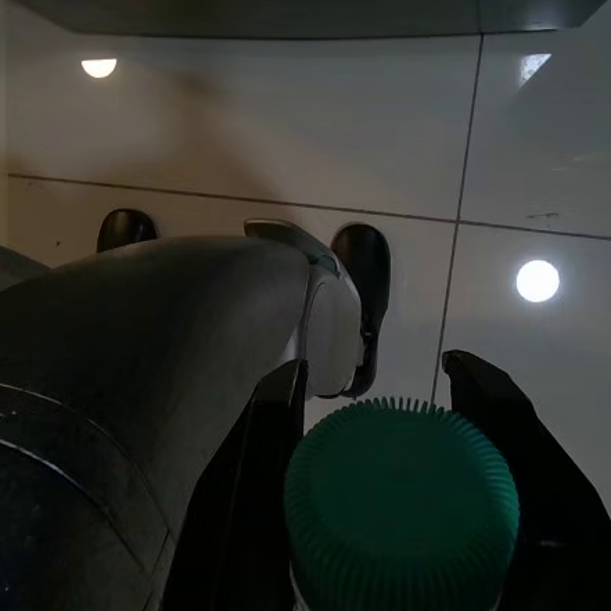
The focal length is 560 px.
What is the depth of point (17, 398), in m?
0.11
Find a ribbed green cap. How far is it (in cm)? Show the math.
Location: (402, 496)
Edges: (284, 505), (518, 505)
Size in pixels = 518 - 284 = 234 px
Actual size ≈ 3.0 cm
Distance = focal length * actual size / size in pixels = 560 * 3.0 / 234 = 7.2 cm
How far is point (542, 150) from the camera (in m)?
0.56
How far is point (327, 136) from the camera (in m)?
0.60
